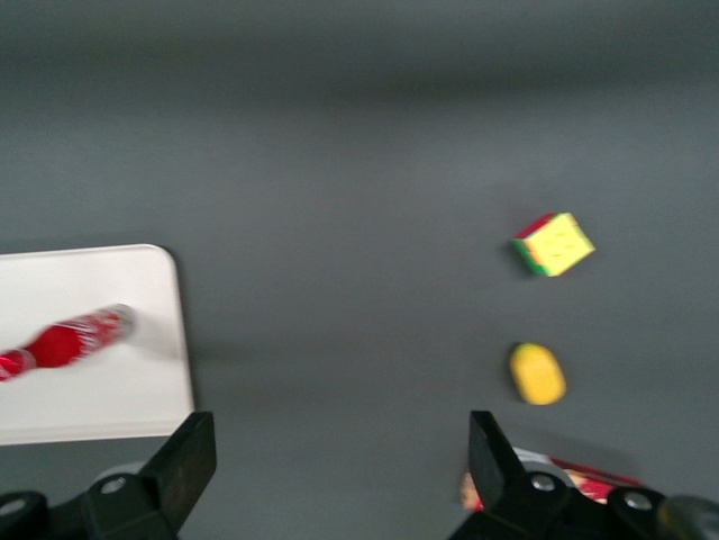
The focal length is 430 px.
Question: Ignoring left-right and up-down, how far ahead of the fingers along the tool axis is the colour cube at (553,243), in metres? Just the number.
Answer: 0.368

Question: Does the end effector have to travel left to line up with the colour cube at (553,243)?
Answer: No.

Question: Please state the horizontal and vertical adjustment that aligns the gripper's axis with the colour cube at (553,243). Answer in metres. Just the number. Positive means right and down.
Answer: 0.232, -0.039

